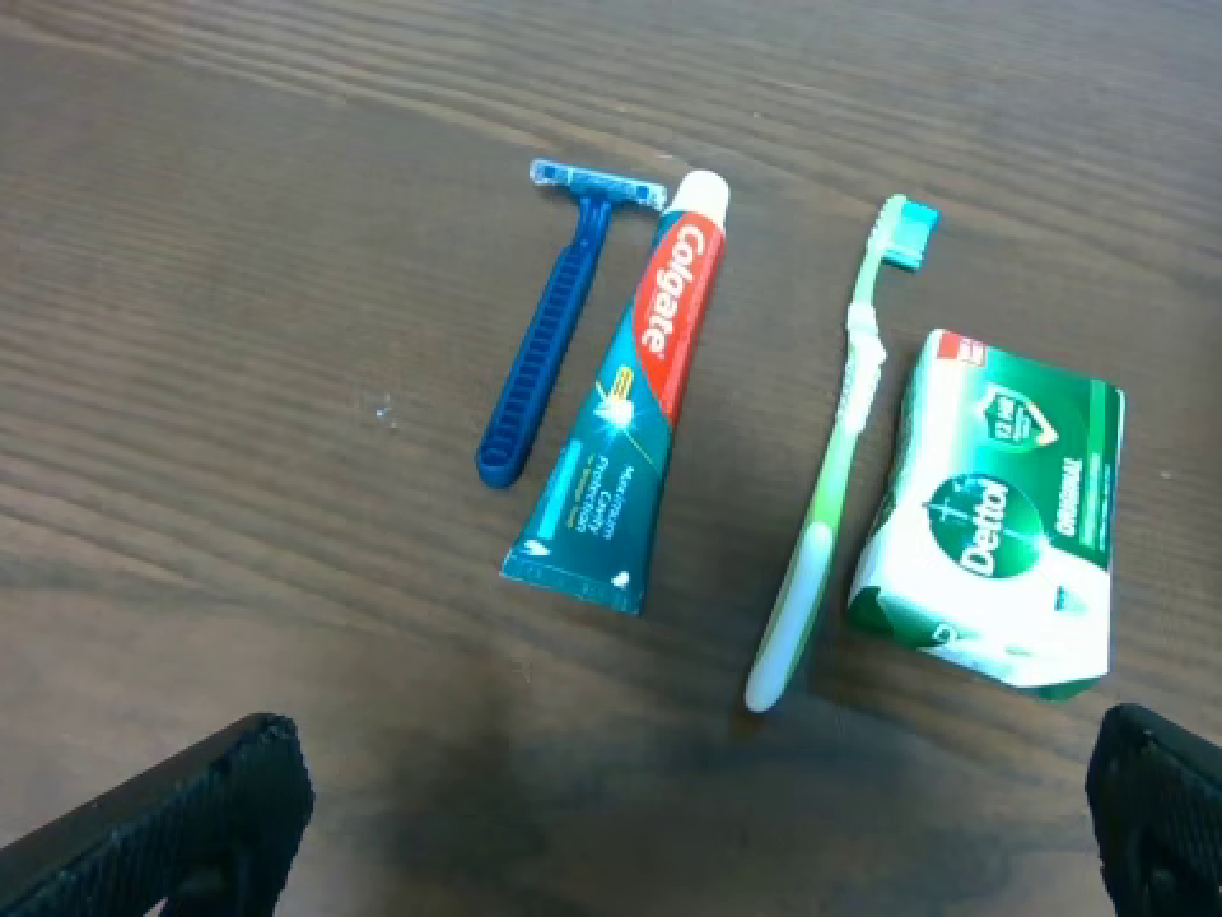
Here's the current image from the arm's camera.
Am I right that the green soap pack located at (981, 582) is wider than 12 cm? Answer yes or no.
No.
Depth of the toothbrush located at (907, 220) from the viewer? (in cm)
The camera is separated from the toothbrush located at (907, 220) by 27.8 cm.
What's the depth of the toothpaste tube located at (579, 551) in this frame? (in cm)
The toothpaste tube located at (579, 551) sits 20.3 cm from the camera.
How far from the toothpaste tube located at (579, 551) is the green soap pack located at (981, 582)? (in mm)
The green soap pack located at (981, 582) and the toothpaste tube located at (579, 551) sit about 94 mm from each other.
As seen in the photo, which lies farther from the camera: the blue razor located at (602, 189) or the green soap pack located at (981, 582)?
Between the blue razor located at (602, 189) and the green soap pack located at (981, 582), the object deeper in the scene is the blue razor.
